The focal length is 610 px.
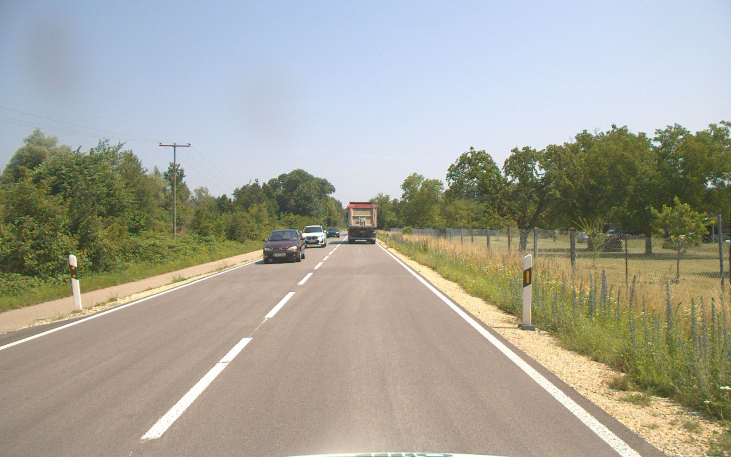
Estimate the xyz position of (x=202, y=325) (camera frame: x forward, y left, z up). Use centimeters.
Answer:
(986, 271, -154)

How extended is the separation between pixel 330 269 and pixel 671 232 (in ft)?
43.2

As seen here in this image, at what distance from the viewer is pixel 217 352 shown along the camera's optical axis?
7.62 meters

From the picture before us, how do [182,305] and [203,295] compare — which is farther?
[203,295]

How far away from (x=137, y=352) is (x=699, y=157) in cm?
4073

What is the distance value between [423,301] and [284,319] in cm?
356

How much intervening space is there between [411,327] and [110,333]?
458 cm

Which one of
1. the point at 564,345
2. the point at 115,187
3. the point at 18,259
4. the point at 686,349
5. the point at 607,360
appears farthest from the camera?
the point at 115,187

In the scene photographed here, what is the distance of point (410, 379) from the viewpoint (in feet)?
20.5

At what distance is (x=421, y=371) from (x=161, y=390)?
8.70ft

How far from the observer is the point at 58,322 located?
1136cm

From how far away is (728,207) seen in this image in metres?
40.4

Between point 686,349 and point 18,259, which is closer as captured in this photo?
point 686,349

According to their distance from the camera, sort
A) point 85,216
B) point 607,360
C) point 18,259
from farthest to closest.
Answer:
point 85,216, point 18,259, point 607,360

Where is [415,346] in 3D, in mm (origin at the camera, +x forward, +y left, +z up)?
(7899, -568, -1486)

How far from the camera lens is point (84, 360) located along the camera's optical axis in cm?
749

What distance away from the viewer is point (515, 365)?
692 cm

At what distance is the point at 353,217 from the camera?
53.5m

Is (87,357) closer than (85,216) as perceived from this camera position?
Yes

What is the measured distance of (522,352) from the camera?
767 cm

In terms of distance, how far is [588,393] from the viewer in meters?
5.86

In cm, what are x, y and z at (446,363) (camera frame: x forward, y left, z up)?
(699, -85, -150)

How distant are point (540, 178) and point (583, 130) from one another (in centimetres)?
1549
